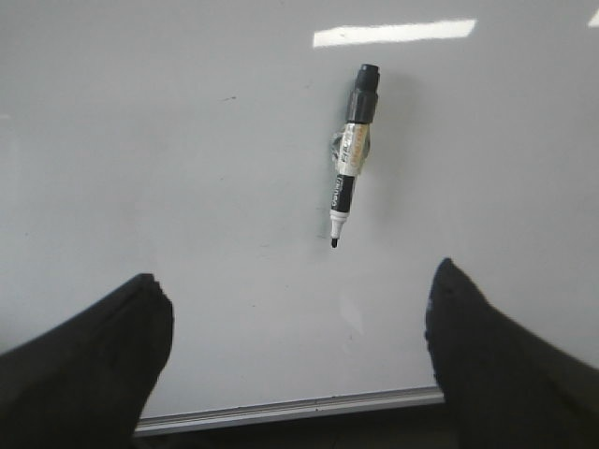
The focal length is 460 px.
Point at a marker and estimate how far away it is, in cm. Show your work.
Pixel: (362, 97)
Opposite edges: (333, 247), (370, 64)
Size in pixels = √((370 - 333)² + (247 - 64)²) = 187 px
Physical size ≈ 13.6 cm
Distance = focal length · physical size / size in pixels = 460 · 13.6 / 187 = 33.5 cm
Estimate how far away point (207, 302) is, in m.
0.388
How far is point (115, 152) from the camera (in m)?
0.350
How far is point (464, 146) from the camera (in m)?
0.361
